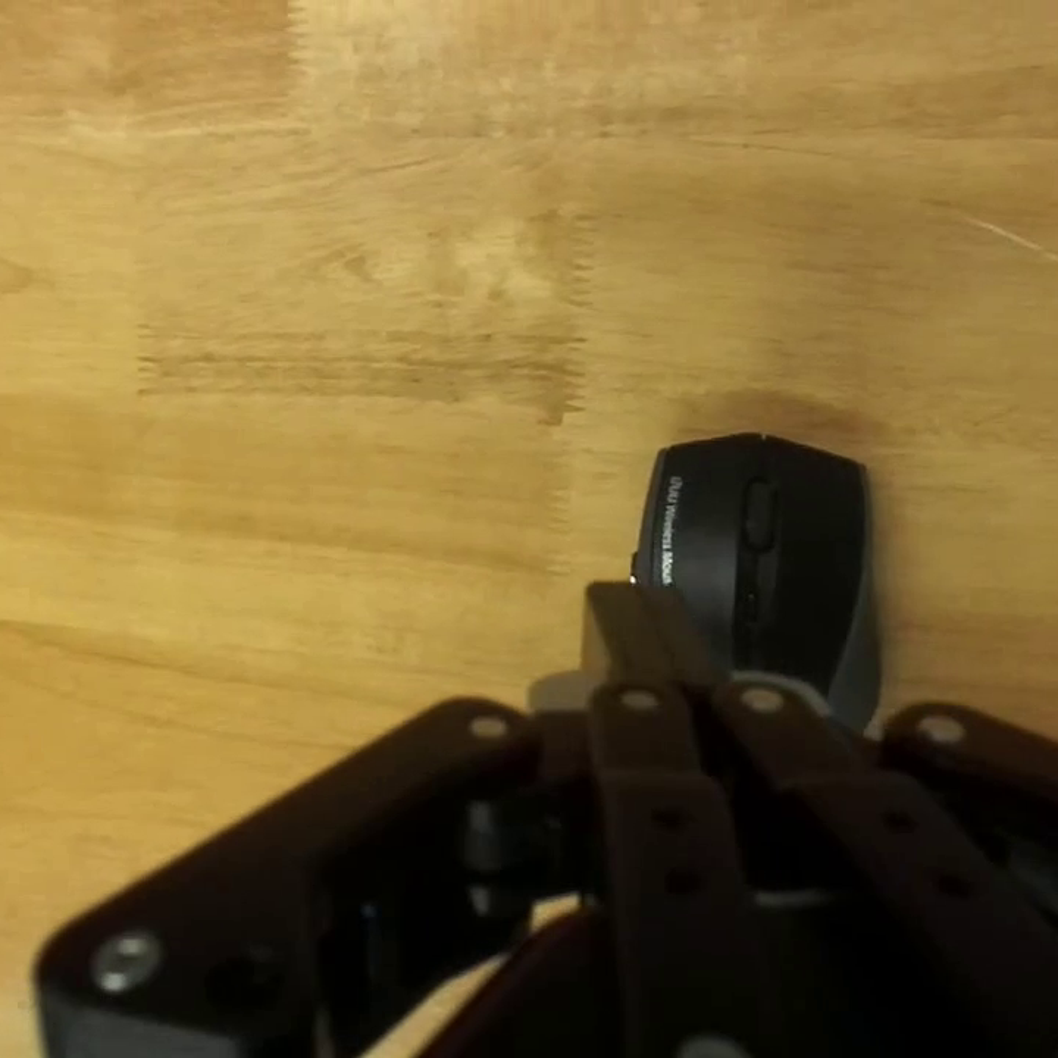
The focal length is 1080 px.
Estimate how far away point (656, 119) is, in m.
0.280
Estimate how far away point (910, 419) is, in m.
0.284
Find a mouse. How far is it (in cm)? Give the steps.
Position in the image: (819, 515)
Opposite edges: (638, 544), (877, 599)
Apparent size = sqrt((877 - 638)^2 + (599 - 544)^2) = 245 px
Real size ≈ 6.2 cm
Depth = focal length * real size / apparent size = 1080 * 6.2 / 245 = 27.3 cm
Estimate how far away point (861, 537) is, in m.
0.274
